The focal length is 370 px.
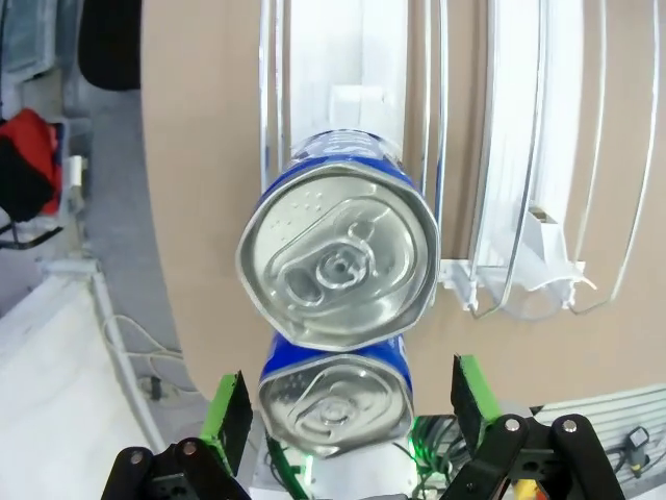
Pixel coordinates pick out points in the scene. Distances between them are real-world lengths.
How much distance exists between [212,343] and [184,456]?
20.7 cm

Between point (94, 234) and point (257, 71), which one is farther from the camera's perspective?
point (94, 234)

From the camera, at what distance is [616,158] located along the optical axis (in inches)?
8.24

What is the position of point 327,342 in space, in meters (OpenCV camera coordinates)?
(-0.004, 0.020, 0.102)

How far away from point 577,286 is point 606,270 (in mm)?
30

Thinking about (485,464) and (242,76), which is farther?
(242,76)

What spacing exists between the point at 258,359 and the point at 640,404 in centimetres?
71.0

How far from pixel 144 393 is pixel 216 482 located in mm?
1837

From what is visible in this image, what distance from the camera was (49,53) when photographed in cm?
77.6

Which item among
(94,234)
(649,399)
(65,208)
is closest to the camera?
(649,399)

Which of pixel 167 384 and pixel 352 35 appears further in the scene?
pixel 167 384

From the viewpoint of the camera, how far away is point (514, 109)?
0.646ft

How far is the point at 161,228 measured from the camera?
24.3cm

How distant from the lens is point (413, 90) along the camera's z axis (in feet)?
0.652

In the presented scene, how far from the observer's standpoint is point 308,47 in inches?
7.38

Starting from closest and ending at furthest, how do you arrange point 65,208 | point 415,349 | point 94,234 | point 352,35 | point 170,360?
point 352,35
point 415,349
point 65,208
point 94,234
point 170,360

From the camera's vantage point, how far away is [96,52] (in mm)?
587

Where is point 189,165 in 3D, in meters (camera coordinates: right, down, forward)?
(-0.097, -0.067, 0.223)

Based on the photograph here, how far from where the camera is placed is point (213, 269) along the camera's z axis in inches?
10.09

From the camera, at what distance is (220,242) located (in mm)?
247

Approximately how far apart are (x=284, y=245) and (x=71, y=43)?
1486mm

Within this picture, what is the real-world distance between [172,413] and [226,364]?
5.381 ft

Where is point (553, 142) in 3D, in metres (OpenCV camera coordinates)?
(0.135, -0.080, 0.203)
